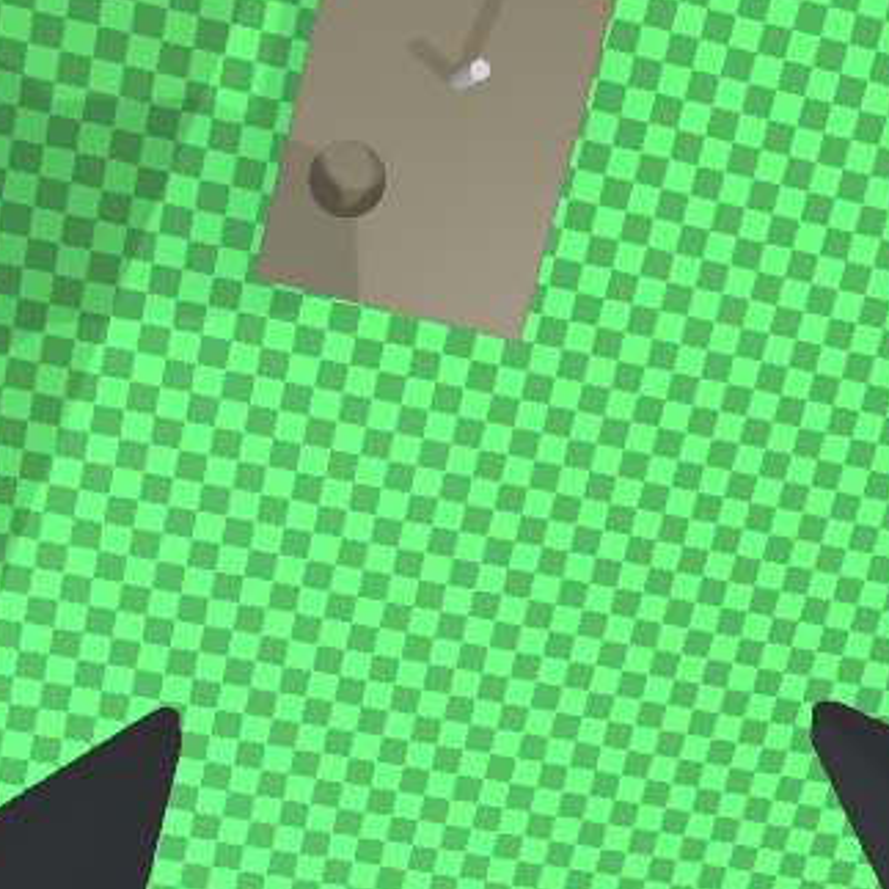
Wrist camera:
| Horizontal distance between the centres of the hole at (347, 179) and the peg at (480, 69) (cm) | 3.6 |
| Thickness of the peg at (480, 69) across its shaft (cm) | 0.4 |
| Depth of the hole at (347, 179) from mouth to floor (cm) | 0.9 |
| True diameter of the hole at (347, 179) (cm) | 1.9 |
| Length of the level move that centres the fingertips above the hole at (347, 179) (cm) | 5.7 |
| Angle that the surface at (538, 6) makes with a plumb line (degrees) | 90 |
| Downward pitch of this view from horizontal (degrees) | 73 |
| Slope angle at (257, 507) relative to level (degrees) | 0 |
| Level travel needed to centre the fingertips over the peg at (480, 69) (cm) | 8.1 |
